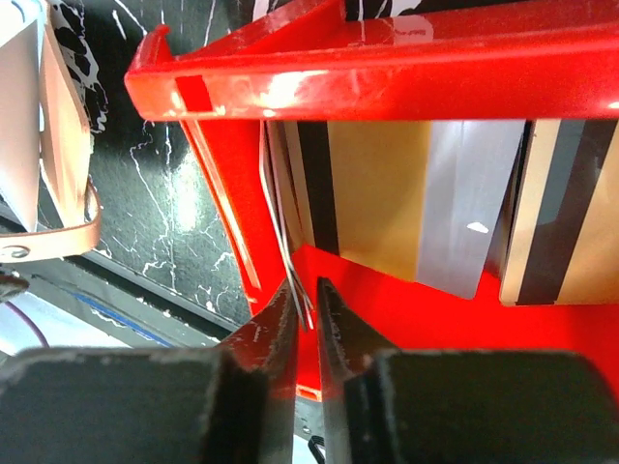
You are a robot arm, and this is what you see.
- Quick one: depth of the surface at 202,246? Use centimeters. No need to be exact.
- It's about 25 centimeters away.
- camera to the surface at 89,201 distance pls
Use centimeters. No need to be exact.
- Somewhere near 18 centimeters.
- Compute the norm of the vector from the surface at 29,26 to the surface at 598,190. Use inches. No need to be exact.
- About 9 inches apart.
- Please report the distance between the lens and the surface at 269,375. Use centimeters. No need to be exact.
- Roughly 6 centimeters from the viewpoint.
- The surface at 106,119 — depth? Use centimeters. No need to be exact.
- Close to 20 centimeters.
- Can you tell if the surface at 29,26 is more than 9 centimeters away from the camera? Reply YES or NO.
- YES
